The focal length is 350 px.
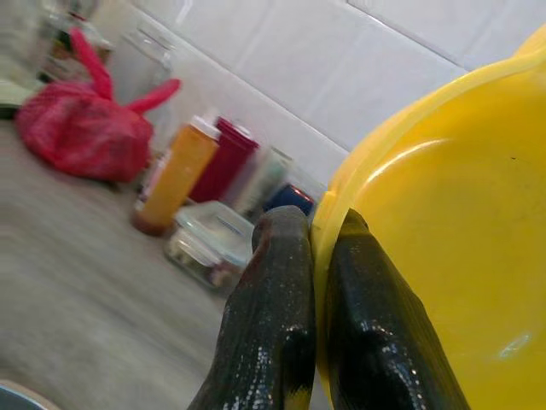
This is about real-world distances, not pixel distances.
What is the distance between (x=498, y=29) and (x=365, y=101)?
237 mm

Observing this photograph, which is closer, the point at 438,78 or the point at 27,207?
the point at 27,207

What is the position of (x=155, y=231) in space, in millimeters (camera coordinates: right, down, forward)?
(-157, 42, 451)

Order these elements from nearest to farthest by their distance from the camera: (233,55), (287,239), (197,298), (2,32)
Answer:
(287,239), (197,298), (2,32), (233,55)

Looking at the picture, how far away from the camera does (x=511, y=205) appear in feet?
0.42

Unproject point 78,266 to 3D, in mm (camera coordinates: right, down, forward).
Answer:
(-184, 63, 322)

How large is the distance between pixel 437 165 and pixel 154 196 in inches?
14.92

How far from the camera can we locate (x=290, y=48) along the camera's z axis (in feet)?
2.25

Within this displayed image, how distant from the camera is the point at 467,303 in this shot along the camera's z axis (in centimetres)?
13.2

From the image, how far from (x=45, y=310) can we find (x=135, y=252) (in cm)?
14.3

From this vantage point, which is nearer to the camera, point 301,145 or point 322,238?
point 322,238

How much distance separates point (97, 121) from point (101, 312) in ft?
0.90

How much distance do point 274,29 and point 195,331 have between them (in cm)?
59.6

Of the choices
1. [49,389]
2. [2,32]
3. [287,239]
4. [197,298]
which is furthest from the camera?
[2,32]

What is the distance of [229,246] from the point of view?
1.371 ft

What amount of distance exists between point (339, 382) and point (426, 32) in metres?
0.69

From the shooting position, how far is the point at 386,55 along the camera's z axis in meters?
0.63

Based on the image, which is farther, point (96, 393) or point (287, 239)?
point (96, 393)

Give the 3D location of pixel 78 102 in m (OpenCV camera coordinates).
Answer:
(-0.260, -0.129, 0.454)

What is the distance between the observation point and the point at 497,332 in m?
0.13

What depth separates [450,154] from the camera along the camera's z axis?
0.396 ft

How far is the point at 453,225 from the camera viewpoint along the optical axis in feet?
0.42

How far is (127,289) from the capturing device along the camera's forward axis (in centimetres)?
33.5
